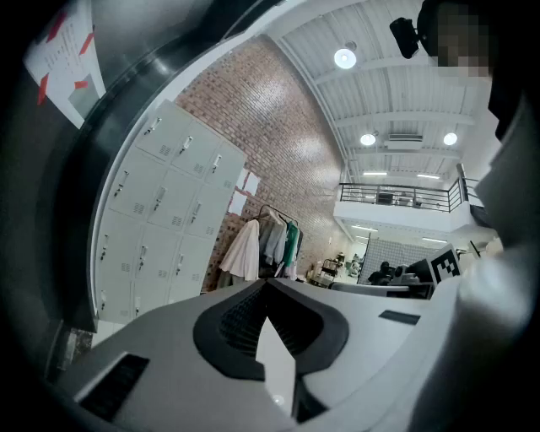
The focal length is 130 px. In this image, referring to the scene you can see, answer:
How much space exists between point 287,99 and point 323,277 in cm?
548.7

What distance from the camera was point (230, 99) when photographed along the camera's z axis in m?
1.341

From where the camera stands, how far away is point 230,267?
4.646 ft

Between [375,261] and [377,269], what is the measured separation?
0.251 meters

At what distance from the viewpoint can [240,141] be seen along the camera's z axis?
158.4cm

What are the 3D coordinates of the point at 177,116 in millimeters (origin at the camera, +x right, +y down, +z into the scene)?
(-690, -744, 699)

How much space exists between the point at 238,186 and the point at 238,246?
0.798 metres

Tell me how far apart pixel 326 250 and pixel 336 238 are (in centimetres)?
144.2

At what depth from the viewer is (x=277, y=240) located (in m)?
1.698

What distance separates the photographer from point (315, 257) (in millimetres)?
4082

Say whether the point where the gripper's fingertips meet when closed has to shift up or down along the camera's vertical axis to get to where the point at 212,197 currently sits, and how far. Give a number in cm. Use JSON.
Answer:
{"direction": "up", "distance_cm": 19.6}

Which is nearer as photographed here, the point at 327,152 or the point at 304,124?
the point at 304,124

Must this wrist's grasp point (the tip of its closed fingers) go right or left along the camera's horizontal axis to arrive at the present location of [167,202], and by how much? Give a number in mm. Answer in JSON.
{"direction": "left", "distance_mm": 736}

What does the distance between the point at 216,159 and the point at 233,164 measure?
172mm

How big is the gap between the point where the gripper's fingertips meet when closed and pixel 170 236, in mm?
1032

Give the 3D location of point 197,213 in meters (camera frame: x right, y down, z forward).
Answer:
(-0.578, -0.005, 0.951)

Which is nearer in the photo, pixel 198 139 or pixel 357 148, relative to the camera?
pixel 198 139

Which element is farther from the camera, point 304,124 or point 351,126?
point 351,126

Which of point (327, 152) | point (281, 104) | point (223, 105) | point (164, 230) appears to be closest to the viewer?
point (164, 230)

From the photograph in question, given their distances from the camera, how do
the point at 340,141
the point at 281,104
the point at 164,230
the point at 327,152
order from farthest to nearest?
the point at 340,141 → the point at 327,152 → the point at 281,104 → the point at 164,230

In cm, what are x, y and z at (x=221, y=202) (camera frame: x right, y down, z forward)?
(-41.9, -11.2, 109.4)

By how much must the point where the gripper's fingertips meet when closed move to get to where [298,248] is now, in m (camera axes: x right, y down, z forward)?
(0.503, 0.531, 1.999)

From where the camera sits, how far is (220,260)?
63.67 inches

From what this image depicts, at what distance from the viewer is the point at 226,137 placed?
4.674ft

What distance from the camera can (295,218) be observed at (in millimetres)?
2829

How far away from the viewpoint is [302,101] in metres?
2.528

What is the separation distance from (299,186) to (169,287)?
2.777 meters
